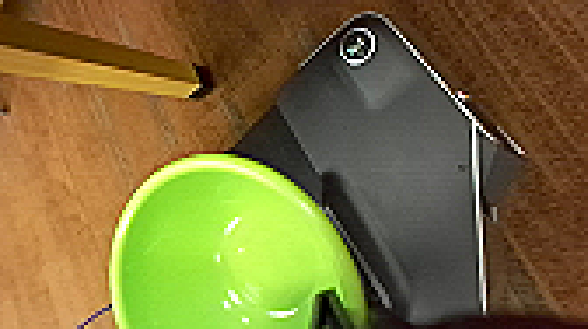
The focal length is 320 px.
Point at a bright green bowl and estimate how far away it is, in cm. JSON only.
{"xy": [232, 250], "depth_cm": 16.3}
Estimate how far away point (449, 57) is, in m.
0.644
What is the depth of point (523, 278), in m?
0.615
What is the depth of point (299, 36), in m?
0.824
